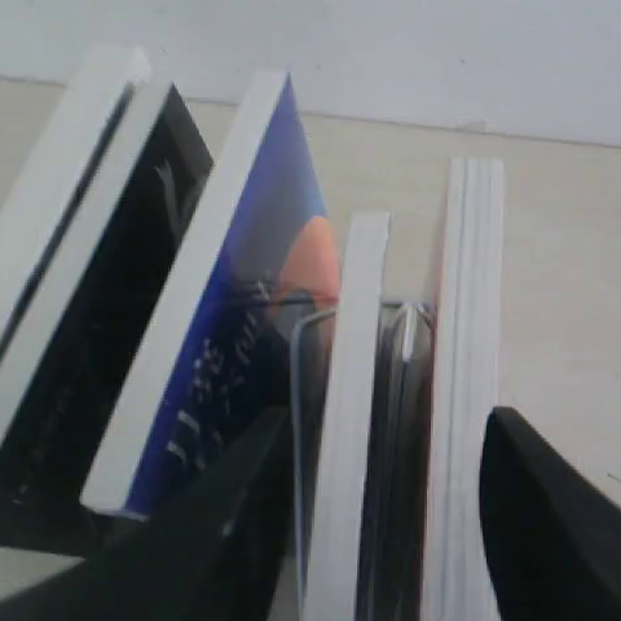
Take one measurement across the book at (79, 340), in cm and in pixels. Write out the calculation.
Actual span ~ 14.0 cm
Edge pixels: (20, 545), (155, 83)
Apparent span = sqrt((155 - 20)**2 + (545 - 83)**2) = 481 px
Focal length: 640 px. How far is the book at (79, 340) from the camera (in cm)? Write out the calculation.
Distance from the camera = focal length * actual span / apparent span = 640 * 14.0 / 481 = 18.6 cm
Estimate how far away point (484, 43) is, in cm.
39.3
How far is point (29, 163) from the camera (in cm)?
19.4
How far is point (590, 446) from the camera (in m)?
0.36
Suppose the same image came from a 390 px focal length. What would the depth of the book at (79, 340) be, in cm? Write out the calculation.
Distance from the camera = focal length * actual span / apparent span = 390 * 14.0 / 481 = 11.4 cm
